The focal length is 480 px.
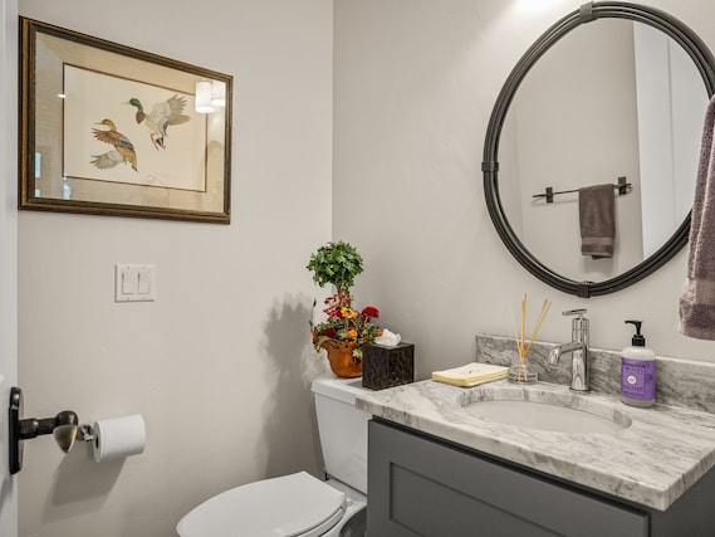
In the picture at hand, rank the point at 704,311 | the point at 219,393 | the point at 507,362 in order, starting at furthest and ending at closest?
the point at 219,393 > the point at 507,362 > the point at 704,311

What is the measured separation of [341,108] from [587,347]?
1.32 m

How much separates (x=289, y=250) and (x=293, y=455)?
789 mm

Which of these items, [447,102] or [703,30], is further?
[447,102]

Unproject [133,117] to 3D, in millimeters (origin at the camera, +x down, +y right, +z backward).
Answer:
(-465, -689, -1502)

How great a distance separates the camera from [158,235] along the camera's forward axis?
1.56 metres

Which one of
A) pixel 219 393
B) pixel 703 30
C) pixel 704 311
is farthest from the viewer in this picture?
pixel 219 393

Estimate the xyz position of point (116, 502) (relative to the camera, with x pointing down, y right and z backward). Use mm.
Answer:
(701, -723, -1464)

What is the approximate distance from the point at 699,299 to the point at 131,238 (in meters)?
1.46

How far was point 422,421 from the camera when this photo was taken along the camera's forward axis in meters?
0.99

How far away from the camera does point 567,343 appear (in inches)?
46.6

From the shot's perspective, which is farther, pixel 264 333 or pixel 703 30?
pixel 264 333

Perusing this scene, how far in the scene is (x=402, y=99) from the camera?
1.72 metres

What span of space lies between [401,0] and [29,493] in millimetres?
1931

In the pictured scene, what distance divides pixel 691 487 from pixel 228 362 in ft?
4.44

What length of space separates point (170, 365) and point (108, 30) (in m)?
1.04

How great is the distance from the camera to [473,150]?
1496mm

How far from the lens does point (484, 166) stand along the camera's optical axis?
1.44 meters

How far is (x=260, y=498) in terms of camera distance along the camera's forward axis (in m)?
1.38

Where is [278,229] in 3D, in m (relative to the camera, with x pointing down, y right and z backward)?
(-0.15, -0.30, -1.83)

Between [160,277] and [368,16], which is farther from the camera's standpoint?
[368,16]

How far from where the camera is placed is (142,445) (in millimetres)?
1389

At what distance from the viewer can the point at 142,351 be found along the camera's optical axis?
1.52m
